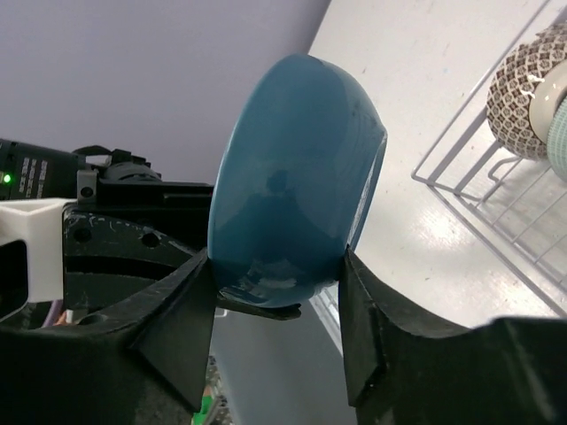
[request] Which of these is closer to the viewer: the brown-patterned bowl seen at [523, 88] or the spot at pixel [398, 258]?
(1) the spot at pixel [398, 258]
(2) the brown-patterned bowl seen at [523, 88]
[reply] 2
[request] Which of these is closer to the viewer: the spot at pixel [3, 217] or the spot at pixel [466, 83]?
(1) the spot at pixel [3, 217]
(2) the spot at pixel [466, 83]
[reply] 1
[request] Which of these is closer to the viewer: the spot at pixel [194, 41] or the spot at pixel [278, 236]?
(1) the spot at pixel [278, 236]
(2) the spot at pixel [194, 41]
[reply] 1
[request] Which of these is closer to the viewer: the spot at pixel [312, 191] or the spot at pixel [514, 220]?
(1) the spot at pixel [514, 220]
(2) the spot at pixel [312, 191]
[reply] 2
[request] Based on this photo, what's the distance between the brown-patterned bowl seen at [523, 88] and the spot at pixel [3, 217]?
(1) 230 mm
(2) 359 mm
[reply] 2
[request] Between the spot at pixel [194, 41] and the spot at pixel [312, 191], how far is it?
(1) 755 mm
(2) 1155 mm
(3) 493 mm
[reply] 1
